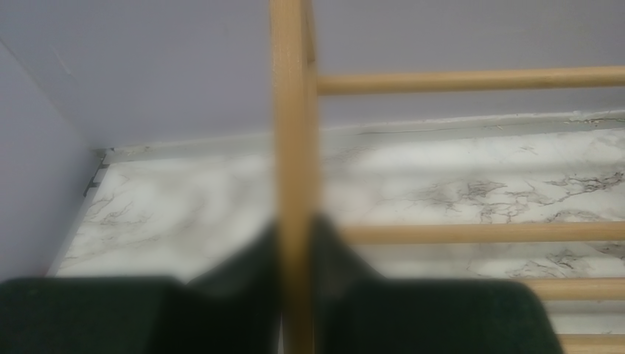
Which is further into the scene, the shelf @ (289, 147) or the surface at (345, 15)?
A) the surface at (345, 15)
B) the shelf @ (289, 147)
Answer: A)
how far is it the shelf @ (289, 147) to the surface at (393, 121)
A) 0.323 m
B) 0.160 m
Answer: A)
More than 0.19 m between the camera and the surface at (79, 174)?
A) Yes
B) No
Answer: A)
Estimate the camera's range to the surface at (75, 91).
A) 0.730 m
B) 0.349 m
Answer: B)
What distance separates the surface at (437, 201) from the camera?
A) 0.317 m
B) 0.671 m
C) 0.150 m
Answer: A)
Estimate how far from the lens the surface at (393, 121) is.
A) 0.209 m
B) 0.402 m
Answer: B)
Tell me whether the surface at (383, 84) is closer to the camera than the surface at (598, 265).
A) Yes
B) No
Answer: A)
